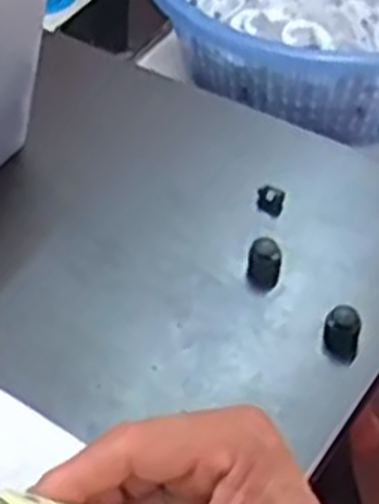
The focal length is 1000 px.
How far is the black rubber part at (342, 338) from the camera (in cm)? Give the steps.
Opposite edges: (346, 305), (337, 361)
True span ≈ 2.7 cm
Span in pixels = √((346 - 337)² + (361 - 305)²) = 57 px
Depth = focal length · true span / span in pixels = 1000 · 2.7 / 57 = 47.4 cm
